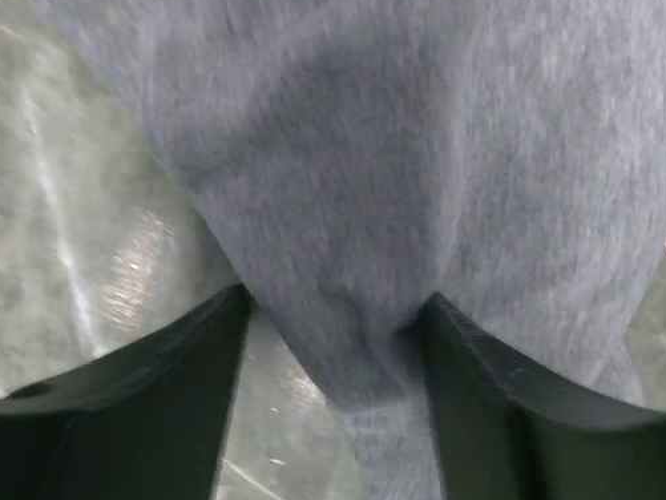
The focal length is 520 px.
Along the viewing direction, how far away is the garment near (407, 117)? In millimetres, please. Roughly 135mm from the viewpoint.
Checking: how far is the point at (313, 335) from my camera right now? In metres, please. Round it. About 0.15m from the camera.
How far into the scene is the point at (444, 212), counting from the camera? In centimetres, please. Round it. It's roughly 15cm from the lens.
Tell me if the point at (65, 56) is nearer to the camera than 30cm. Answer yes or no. Yes
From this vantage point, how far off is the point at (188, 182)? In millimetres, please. 138mm, roughly.
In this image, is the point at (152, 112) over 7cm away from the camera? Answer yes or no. Yes
